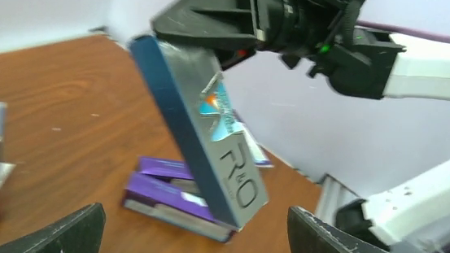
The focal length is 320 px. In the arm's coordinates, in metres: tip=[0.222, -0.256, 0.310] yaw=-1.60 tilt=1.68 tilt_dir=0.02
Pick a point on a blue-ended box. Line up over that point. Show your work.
Blue-ended box: pixel (182, 76)
Spot straight below the gripper: below the picture
Gap right in the picture ≈ -0.014 m
Gap up in the picture ≈ 0.129 m
Picture right, in the arm's axes = (cos(yaw), sin(yaw)) = (cos(-1.60), sin(-1.60)) = (-0.029, -1.000)
Picture up, in the arm's axes = (-sin(yaw), cos(yaw)) = (1.000, -0.029)
Move = gap right * picture right + gap up * picture up = -0.014 * (-0.029, -1.000) + 0.129 * (1.000, -0.029) = (0.129, 0.010) m
New position = tip + move = (0.222, -0.256) + (0.129, 0.010) = (0.351, -0.246) m
Length of the move = sqrt(0.129^2 + 0.010^2) = 0.129 m
Lined up already (within 0.02 m)? 0.129 >= 0.02, so no
